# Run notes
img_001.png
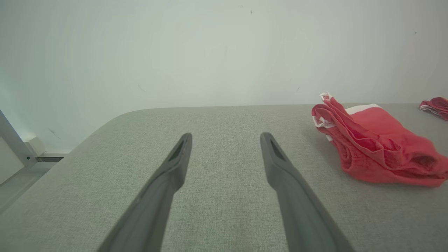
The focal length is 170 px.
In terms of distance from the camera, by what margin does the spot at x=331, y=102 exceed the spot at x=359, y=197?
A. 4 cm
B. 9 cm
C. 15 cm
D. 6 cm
D.

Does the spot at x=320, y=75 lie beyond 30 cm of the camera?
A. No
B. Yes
B.

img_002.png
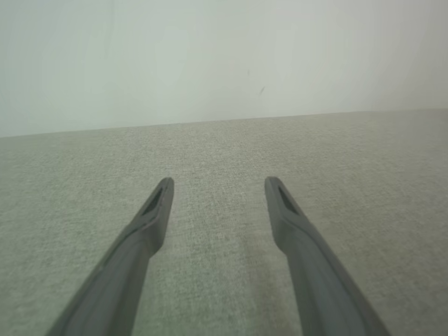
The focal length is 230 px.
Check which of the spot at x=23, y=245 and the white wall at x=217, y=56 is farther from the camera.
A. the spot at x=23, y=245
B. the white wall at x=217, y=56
B.

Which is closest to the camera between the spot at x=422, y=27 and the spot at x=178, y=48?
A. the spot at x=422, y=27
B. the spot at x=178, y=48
B.

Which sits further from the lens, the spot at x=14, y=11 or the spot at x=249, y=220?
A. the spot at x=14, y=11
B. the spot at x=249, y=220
A.

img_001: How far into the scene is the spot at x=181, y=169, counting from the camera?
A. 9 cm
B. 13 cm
A.

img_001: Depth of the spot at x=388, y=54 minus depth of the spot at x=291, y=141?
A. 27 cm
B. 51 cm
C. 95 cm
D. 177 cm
A.

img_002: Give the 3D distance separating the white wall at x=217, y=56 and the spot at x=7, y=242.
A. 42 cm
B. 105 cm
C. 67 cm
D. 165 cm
A.

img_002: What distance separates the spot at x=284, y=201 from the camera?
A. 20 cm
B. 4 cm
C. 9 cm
C.

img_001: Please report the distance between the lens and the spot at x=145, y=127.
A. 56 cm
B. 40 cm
B.

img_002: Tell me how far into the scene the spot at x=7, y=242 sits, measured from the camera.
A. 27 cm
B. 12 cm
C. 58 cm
B.

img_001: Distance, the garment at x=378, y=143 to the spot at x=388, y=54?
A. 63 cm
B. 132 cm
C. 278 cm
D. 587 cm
A.

